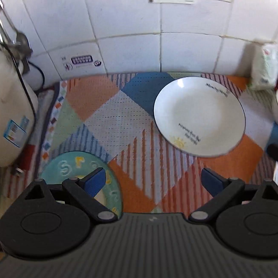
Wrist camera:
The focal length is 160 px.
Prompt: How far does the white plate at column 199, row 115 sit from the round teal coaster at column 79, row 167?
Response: Roughly 282 millimeters in a straight line.

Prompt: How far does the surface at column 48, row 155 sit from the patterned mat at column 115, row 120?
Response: Roughly 180 millimeters in a straight line.

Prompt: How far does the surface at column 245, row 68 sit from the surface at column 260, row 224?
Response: Roughly 476 millimeters in a straight line.

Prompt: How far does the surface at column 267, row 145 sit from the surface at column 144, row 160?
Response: Roughly 304 millimeters in a straight line.

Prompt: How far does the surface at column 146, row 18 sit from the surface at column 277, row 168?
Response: Roughly 453 millimeters in a straight line.

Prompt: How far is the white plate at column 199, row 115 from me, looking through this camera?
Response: Looks like 339 millimeters.

